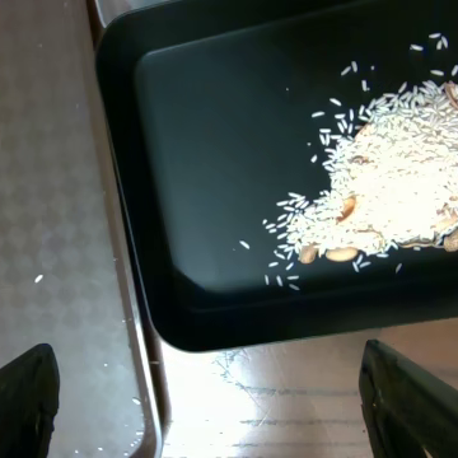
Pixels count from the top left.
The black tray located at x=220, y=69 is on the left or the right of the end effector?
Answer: Right.
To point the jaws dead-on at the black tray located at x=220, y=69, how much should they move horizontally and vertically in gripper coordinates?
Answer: 1.1 cm right, then 5.5 cm up.
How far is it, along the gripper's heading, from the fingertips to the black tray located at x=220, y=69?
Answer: 19.0 cm.
